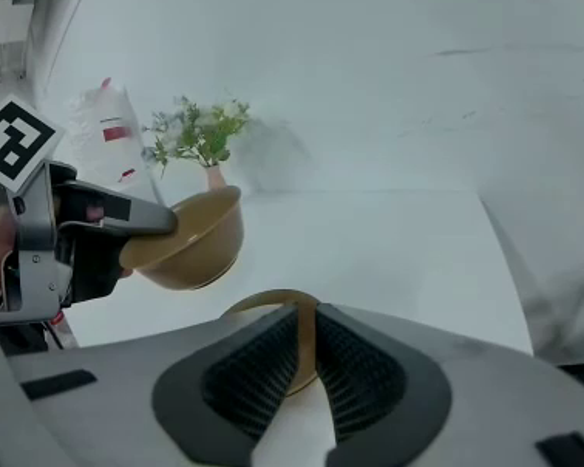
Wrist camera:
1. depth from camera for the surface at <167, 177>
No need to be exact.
I'd estimate 40 in.
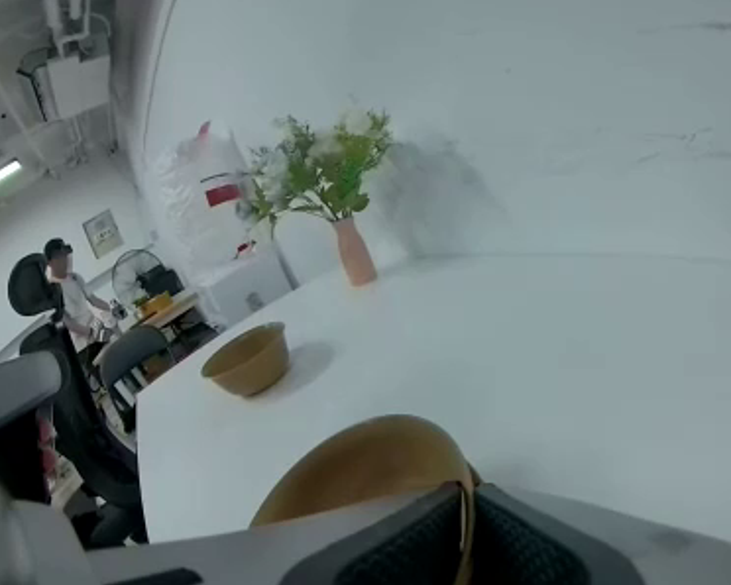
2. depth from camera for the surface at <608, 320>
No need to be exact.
I'd estimate 9 in.
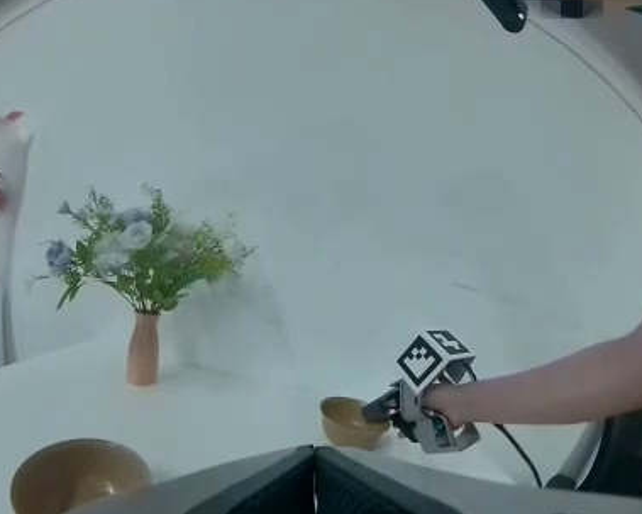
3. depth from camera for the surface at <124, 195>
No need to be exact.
I'd estimate 21 in.
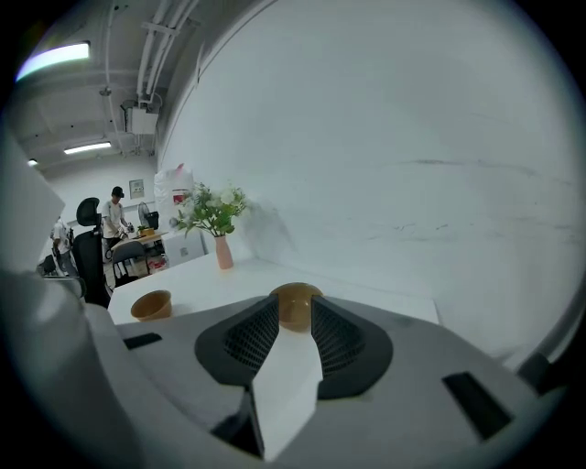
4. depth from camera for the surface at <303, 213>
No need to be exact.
I'd estimate 16 in.
